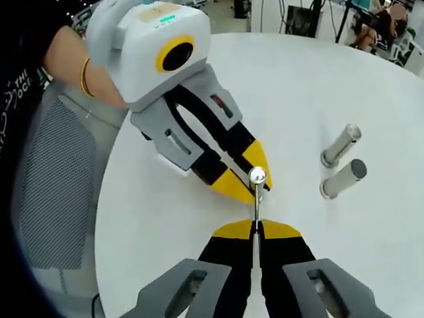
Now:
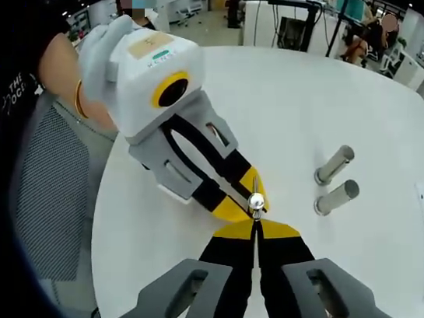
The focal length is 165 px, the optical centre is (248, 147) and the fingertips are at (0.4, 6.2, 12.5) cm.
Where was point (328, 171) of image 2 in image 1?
[335, 152]
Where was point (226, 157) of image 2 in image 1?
[229, 129]
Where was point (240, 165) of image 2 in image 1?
[244, 137]
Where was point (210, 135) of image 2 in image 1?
[214, 106]
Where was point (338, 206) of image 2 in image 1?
[345, 188]
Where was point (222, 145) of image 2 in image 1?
[225, 117]
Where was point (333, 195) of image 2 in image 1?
[340, 178]
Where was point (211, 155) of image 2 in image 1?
[214, 126]
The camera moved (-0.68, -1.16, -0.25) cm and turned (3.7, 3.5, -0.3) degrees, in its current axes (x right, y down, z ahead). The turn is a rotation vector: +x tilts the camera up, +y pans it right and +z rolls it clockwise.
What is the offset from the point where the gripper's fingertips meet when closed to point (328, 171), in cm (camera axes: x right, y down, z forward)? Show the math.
Match in image 1: (335, 152)
Lens distortion: too large to triangulate
Estimated depth ≈ 17.8 cm
Right of the camera ≈ 9.5 cm
Down from the camera ≈ 2.9 cm
Offset = (right, down, depth) - fingertips = (9.5, 2.9, 17.8) - (0.4, 6.2, 12.5) = (9.1, -3.3, 5.3) cm
Is that point where the fingertips would close? no
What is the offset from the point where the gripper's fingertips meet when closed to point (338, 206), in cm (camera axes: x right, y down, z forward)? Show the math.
Match in image 1: (345, 188)
Lens distortion: too large to triangulate
Estimated depth ≈ 14.7 cm
Right of the camera ≈ 9.4 cm
Down from the camera ≈ 6.2 cm
Offset = (right, down, depth) - fingertips = (9.4, 6.2, 14.7) - (0.4, 6.2, 12.5) = (9.0, 0.0, 2.2) cm
Is that point where the fingertips would close? no
